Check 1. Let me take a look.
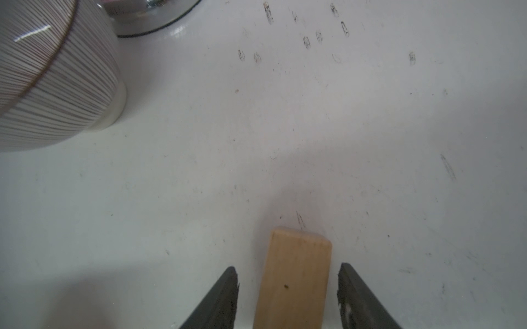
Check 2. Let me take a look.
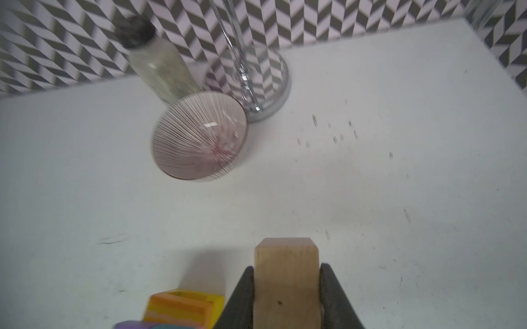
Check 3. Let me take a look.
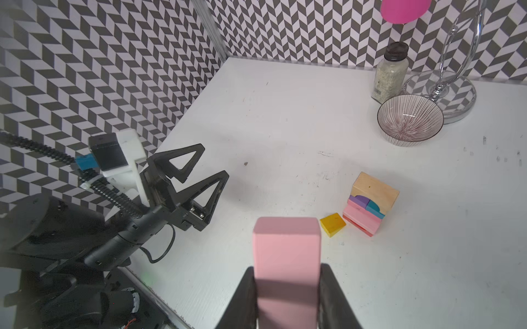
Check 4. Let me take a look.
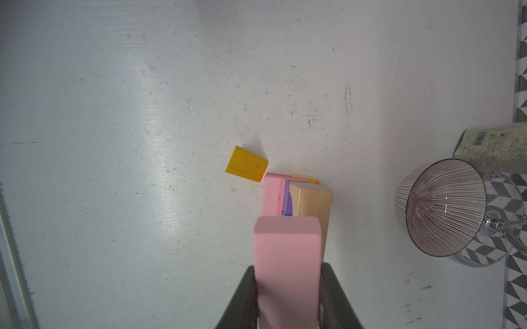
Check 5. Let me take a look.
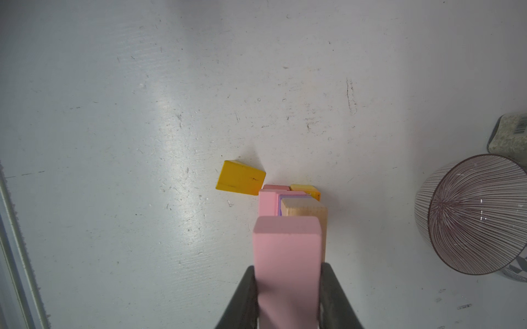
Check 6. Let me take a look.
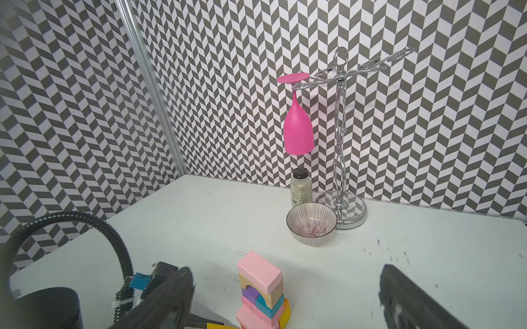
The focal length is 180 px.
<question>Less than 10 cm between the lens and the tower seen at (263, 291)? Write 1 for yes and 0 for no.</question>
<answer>0</answer>
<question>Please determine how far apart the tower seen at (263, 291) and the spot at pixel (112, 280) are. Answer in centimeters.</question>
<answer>41.1</answer>
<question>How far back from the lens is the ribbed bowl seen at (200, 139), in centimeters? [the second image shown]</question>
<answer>25.7</answer>
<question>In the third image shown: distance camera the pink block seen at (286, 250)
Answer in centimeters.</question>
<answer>7.7</answer>
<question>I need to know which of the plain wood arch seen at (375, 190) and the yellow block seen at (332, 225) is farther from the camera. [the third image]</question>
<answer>yellow block</answer>
